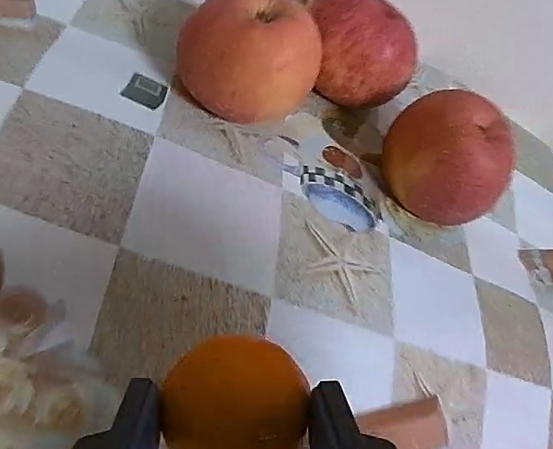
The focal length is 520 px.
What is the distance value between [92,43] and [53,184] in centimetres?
9.7

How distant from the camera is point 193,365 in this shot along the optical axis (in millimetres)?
117

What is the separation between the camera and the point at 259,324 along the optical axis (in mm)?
213

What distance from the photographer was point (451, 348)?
25.8cm

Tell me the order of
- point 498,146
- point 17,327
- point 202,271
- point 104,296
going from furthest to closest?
1. point 498,146
2. point 202,271
3. point 104,296
4. point 17,327

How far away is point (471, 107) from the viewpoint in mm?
272

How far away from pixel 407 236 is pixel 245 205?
4.04 inches

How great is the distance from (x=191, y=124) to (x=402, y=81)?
0.135 meters

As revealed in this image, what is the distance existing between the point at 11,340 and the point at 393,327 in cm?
17.3

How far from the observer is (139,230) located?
0.208 m

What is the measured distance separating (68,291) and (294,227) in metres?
0.110

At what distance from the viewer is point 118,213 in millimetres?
207

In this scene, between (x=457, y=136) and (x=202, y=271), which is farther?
(x=457, y=136)

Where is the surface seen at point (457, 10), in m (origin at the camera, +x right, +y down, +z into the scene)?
(0.145, -0.169, 0.364)

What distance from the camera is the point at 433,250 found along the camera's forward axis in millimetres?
293

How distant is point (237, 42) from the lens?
22.6 centimetres

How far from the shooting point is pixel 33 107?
0.693 ft

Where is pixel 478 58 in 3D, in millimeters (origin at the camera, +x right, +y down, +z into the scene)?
(172, -140, 395)

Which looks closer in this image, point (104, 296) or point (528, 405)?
point (104, 296)

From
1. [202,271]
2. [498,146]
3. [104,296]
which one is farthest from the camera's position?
[498,146]

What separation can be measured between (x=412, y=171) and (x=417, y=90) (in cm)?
12.8

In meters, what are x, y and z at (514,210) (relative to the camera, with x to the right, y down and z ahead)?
(0.186, -0.013, 0.371)

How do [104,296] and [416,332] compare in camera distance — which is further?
[416,332]
